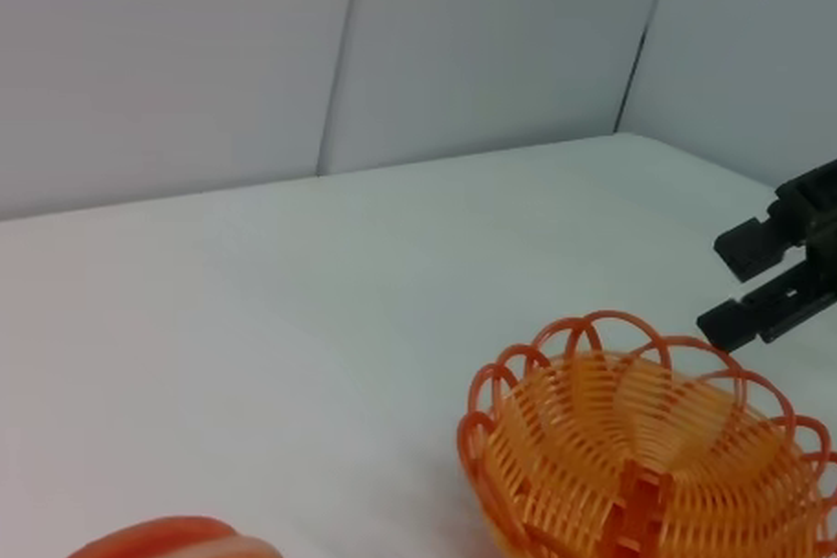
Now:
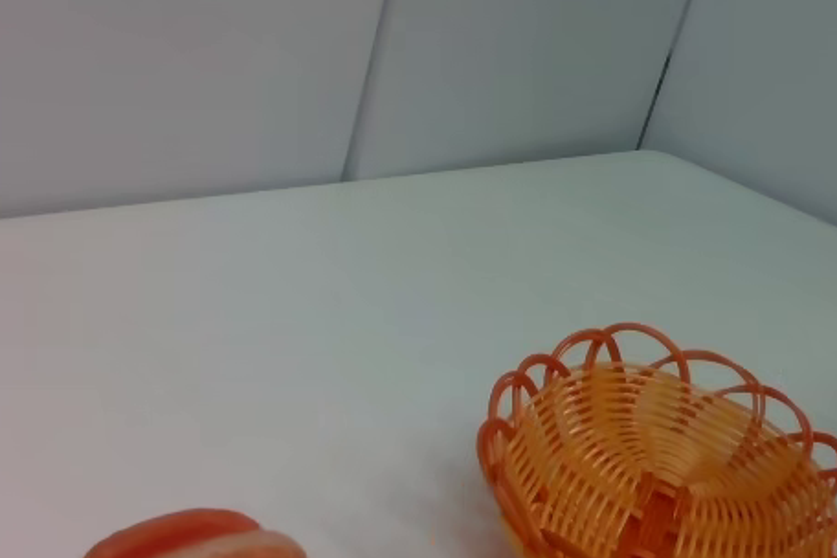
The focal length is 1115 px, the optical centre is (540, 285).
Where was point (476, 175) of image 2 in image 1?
[453, 165]
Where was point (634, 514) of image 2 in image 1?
[617, 504]
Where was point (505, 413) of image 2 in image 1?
[485, 406]
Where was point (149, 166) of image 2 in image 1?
[118, 167]
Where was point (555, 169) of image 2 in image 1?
[532, 157]
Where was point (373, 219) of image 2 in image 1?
[349, 213]
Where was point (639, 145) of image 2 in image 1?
[616, 129]
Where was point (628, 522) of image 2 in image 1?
[612, 511]
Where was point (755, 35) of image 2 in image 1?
[729, 16]
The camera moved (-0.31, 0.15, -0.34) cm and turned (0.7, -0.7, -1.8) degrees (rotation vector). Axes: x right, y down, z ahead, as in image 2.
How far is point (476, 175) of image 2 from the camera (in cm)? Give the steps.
Same point in image 1: (453, 165)
Lens distortion: small
Corrected for the turn = (453, 165) rotated by (-0.7, 0.7, 1.8) degrees = (470, 176)
Parallax in x = 470 − 476 = -6 px, too small to triangulate
Estimated depth ≈ 70.6 cm
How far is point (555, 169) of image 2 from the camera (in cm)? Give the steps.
Same point in image 1: (532, 157)
Lens distortion: small
Corrected for the turn = (532, 157) rotated by (-0.7, 0.7, 1.8) degrees = (549, 171)
Parallax in x = 549 − 555 = -6 px, too small to triangulate
Estimated depth ≈ 77.9 cm
